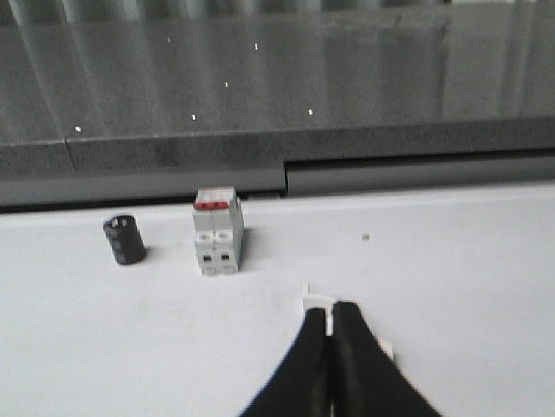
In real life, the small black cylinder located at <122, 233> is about 5 centimetres long.
